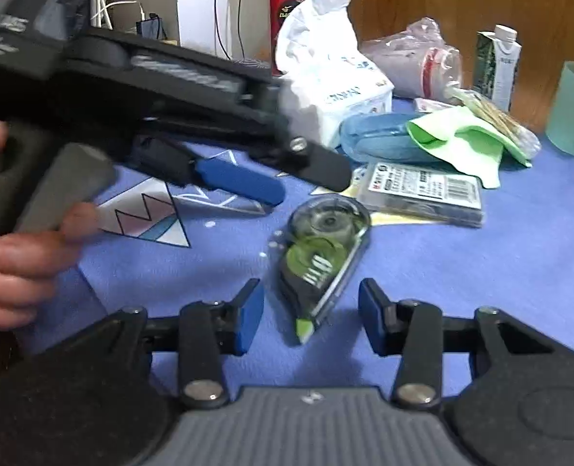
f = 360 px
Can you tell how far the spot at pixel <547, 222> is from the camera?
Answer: Roughly 21.8 centimeters.
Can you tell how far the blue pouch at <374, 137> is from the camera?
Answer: Roughly 29.4 centimeters.
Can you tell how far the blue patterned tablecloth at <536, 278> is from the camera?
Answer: Roughly 17.7 centimeters.
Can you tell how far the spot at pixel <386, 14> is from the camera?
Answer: Roughly 52.1 centimeters.
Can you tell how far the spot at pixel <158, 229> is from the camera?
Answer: Roughly 23.5 centimeters.
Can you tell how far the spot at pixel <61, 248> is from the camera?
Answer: Roughly 13.2 centimeters.
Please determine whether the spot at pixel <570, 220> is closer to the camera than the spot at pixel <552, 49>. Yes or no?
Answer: Yes
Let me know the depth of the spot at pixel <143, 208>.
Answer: The spot at pixel <143, 208> sits about 25.5 centimeters away.
